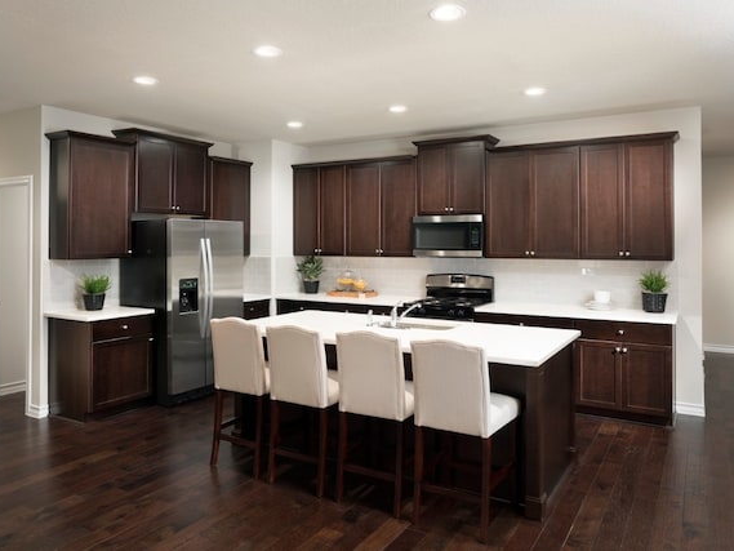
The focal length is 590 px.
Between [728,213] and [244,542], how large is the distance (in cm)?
733

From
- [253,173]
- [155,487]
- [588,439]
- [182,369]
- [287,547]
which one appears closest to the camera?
[287,547]

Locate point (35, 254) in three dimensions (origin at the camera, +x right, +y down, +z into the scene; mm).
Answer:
(-2824, -176, 5148)

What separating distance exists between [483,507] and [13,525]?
2.39 meters

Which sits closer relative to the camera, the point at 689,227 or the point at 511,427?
the point at 511,427

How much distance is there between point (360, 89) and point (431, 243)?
1955 mm

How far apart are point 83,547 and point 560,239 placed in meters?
4.32

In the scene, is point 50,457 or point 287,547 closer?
point 287,547

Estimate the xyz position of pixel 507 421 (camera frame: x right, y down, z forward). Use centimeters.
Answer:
(73, 75, 304)

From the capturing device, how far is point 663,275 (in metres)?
5.15

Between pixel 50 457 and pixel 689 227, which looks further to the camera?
pixel 689 227

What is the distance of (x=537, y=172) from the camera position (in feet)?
17.9

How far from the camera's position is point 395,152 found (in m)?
6.59

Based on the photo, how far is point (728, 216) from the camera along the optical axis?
7.54m

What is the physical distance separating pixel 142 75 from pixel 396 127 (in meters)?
2.55

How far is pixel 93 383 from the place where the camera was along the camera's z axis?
4.93 metres

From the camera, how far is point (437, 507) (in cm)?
322

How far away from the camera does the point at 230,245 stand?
5843mm

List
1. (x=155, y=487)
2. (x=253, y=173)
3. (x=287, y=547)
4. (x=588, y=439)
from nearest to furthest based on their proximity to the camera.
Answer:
1. (x=287, y=547)
2. (x=155, y=487)
3. (x=588, y=439)
4. (x=253, y=173)

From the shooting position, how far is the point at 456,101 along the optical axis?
4.89 metres

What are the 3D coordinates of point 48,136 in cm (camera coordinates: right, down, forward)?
(-268, -117, 508)

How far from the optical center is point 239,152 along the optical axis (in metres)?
6.94

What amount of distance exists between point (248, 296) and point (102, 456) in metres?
2.81
